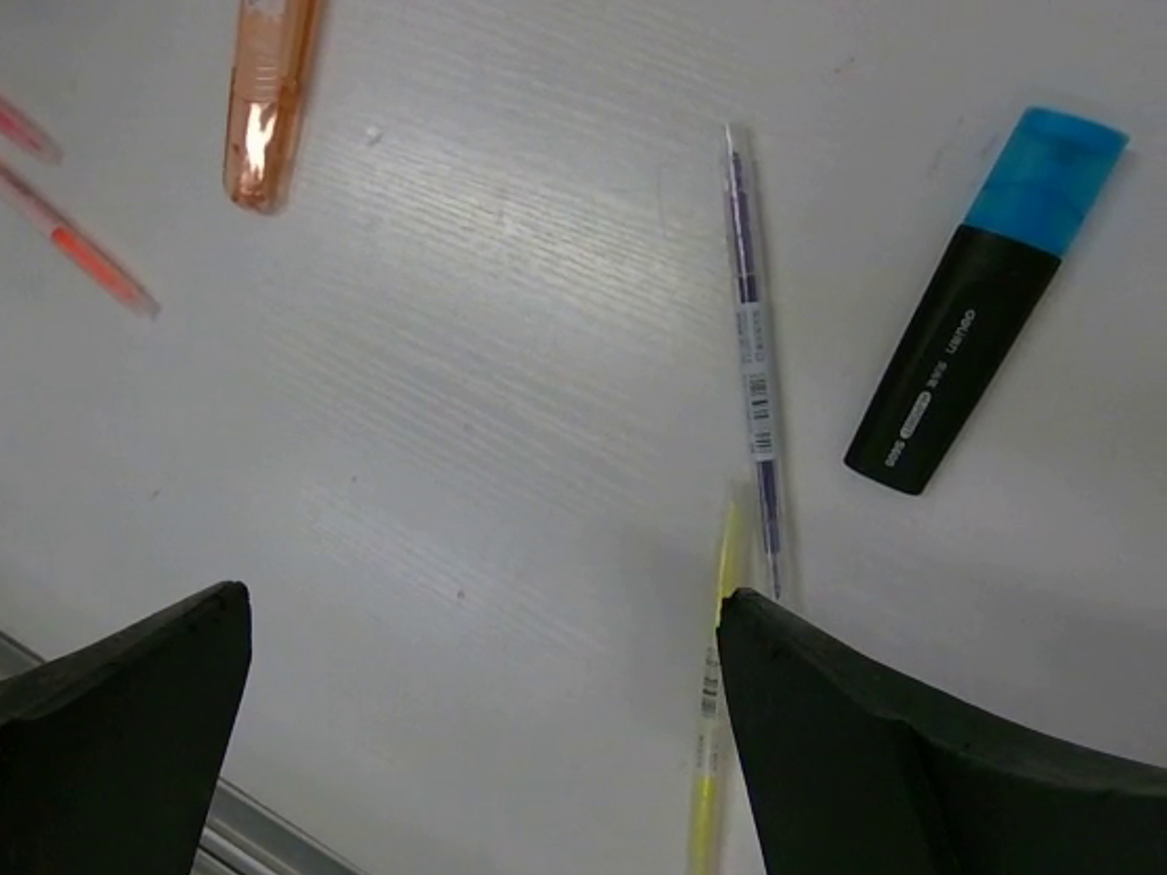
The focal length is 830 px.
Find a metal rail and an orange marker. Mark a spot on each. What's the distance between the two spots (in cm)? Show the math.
Metal rail: pixel (307, 873), depth ≈ 36.0 cm
Orange marker: pixel (271, 93), depth ≈ 28.8 cm
Offset in the image plane ≈ 30.8 cm
Depth offset = 36.0 - 28.8 = 7.2 cm
Total distance = √(offset in the image plane² + depth offset²) = √(30.8² + 7.2²) = 31.6 cm
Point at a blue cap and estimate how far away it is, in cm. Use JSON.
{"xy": [1048, 179], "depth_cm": 21.0}
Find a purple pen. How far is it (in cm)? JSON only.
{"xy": [754, 378], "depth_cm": 25.3}
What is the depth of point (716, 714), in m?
0.280
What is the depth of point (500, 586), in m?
0.302
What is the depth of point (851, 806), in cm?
9.0
